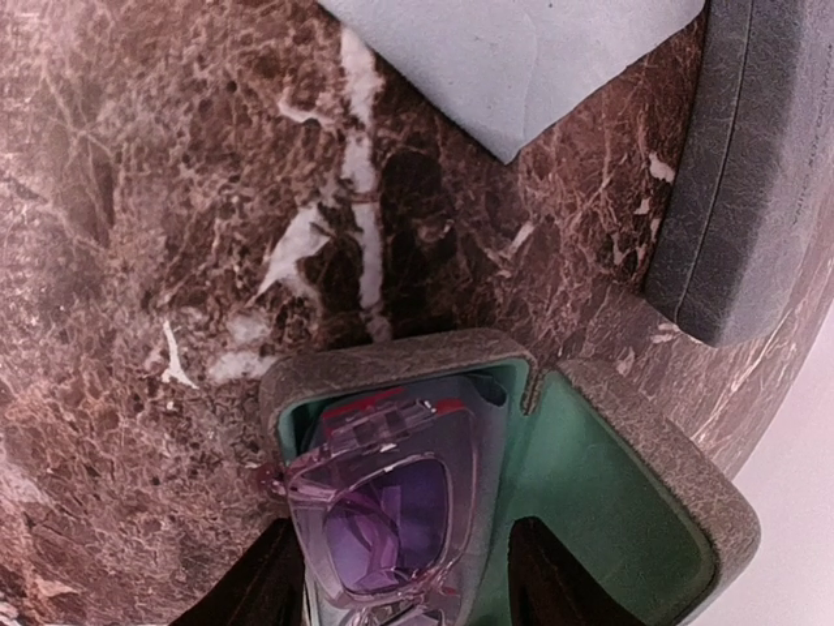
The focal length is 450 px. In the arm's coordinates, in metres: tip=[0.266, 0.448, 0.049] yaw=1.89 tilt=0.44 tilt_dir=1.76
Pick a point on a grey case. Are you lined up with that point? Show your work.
Grey case: pixel (753, 176)
Going straight down, the gripper lands at: (386, 505)
Error right in the image ≈ 0.110 m
Error up in the image ≈ 0.077 m
Image right, in the arm's axes = (cos(yaw), sin(yaw)) = (cos(1.89), sin(1.89)) = (-0.314, 0.949)
Image up, in the arm's axes = (-sin(yaw), cos(yaw)) = (-0.949, -0.314)
Move = error right × image right + error up × image up = 0.110 × (-0.314, 0.949) + 0.077 × (-0.949, -0.314) = (-0.108, 0.080) m
Goal = tip + move = (0.266, 0.448) + (-0.108, 0.080) = (0.158, 0.528) m
Distance to move = √((-0.108)² + 0.080²) = 0.134 m
Lined up (within 0.02 m)? 0.134 ≥ 0.02, so no
